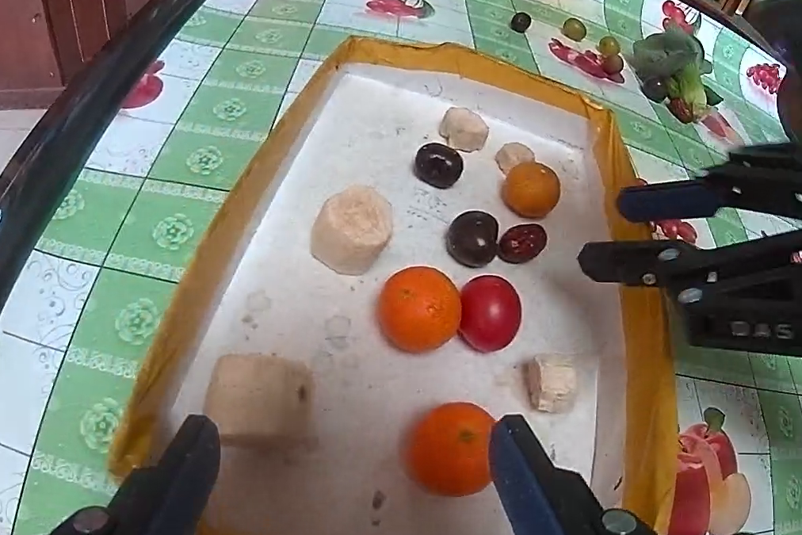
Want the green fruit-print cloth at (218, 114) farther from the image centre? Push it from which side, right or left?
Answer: Right
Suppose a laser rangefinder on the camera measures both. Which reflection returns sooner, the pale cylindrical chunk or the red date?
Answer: The pale cylindrical chunk
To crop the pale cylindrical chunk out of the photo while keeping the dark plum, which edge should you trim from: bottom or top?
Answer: Bottom
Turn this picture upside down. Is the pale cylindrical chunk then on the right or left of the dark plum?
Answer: Right
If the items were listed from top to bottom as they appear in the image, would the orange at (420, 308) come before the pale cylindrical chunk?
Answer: Yes
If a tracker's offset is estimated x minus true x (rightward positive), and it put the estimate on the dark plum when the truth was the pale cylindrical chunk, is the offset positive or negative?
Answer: Positive
